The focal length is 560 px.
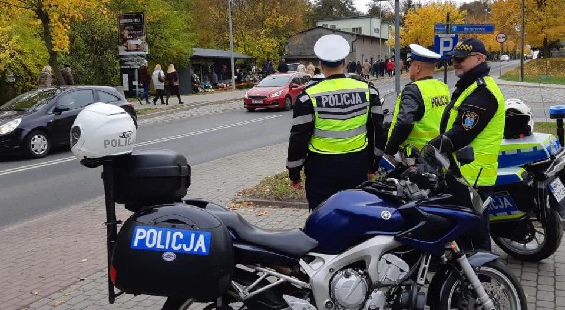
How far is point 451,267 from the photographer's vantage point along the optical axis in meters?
3.29

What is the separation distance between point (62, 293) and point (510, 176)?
3.92 metres

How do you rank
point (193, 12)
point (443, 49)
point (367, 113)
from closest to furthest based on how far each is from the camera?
1. point (367, 113)
2. point (443, 49)
3. point (193, 12)

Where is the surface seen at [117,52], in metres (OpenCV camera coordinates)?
(-8.97, -5.59, 30.89)

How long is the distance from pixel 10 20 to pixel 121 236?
21144 millimetres

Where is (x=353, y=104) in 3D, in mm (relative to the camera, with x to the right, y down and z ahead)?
(526, -376, 4142)

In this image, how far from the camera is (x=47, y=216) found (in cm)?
773

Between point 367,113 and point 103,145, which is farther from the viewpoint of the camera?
point 367,113

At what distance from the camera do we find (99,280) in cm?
518

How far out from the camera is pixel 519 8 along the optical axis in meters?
47.7

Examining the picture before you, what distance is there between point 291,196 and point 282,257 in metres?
4.43

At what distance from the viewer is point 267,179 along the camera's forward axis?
8.81 meters

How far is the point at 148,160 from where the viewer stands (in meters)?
3.15

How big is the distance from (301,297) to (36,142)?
10.9 metres

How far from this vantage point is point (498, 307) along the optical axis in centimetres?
333

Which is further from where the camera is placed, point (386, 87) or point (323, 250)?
point (386, 87)

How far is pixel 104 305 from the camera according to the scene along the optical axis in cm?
464

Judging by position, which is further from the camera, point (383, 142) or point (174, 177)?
point (383, 142)

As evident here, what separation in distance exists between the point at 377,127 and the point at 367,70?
44437 millimetres

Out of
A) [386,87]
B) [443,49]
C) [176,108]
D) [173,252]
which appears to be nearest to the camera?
[173,252]

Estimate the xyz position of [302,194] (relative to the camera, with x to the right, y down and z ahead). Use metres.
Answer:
(0.27, 0.53, 7.54)

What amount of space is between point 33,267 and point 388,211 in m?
4.05

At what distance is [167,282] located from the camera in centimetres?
290
